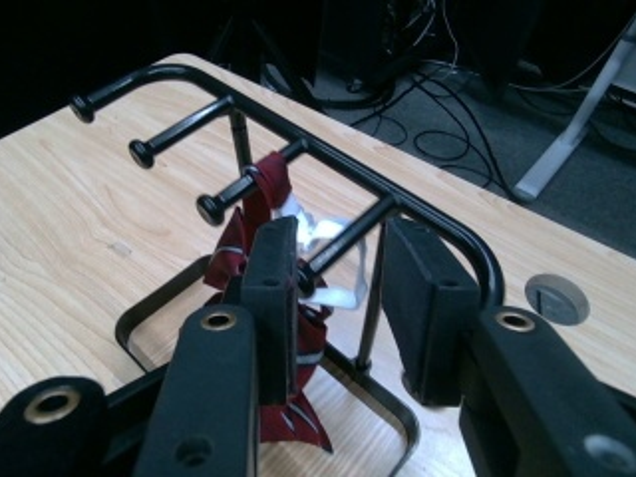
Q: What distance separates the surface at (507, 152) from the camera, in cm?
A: 148.2 centimeters
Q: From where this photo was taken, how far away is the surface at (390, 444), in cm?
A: 26.9 centimeters
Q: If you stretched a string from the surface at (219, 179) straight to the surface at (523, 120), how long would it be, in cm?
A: 149.8 centimeters
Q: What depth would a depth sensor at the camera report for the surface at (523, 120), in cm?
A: 160.1 centimeters
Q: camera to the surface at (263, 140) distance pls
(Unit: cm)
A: 46.9 centimeters
